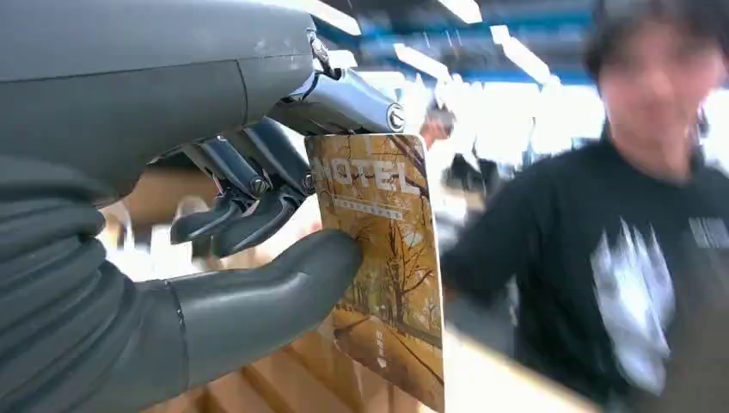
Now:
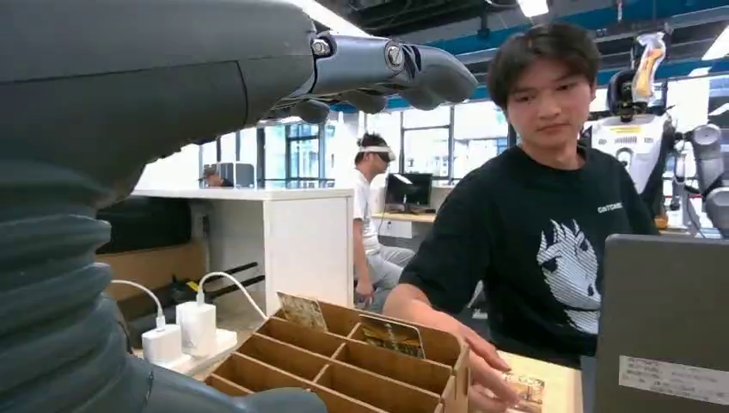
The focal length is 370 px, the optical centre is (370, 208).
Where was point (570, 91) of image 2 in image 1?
[692, 64]
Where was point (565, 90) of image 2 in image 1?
[685, 63]
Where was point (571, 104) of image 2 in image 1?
[690, 82]
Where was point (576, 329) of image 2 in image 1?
[617, 372]
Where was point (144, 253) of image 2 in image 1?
[162, 171]
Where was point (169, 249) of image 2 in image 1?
[188, 174]
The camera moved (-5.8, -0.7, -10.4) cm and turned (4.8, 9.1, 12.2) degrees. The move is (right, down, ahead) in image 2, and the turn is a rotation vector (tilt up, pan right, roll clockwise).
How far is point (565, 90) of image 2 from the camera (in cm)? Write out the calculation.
In image 1: (685, 63)
Lens distortion: small
Without the rotation = (685, 63) rotated by (-4.8, -9.1, -12.2) degrees = (559, 62)
Parallax in y = 62 − 90 = -28 px
Pixels from centre = 62 − 208 = -146 px
Depth = (focal length × move down − pixels from centre × move ahead) ÷ parallax = (370 × (-0.7) − (-146) × (-10.4)) ÷ (-28) = (-259 − 1518.4) ÷ (-28) = -1777.4 ÷ (-28) = 63.5 cm
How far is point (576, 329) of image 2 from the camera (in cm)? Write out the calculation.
In image 1: (617, 372)
Lens distortion: small
Without the rotation = (617, 372) rotated by (-4.8, -9.1, -12.2) degrees = (576, 345)
Parallax in y = 345 − 329 = 16 px
Pixels from centre = 345 − 208 = 137 px
Depth = (focal length × move down − pixels from centre × move ahead) ÷ parallax = (370 × (-0.7) − 137 × (-10.4)) ÷ 16 = (-259 − (-1424.8)) ÷ 16 = 1165.8 ÷ 16 = 72.9 cm
